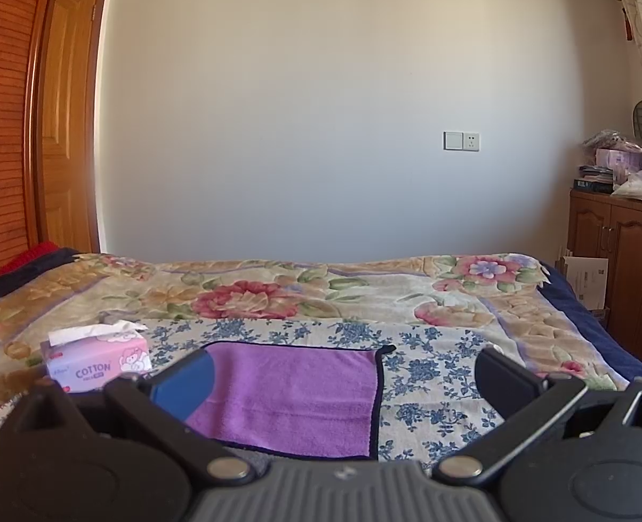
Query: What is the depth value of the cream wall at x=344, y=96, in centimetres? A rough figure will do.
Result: Roughly 178 centimetres
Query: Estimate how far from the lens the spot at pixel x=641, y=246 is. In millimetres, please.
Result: Roughly 1122 millimetres
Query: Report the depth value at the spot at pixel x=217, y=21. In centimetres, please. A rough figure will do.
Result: Roughly 176 centimetres
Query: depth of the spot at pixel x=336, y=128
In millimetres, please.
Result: Roughly 1829 millimetres
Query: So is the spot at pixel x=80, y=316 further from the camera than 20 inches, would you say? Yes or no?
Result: Yes
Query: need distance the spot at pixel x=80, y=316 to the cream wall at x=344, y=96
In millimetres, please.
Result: Roughly 1508 millimetres
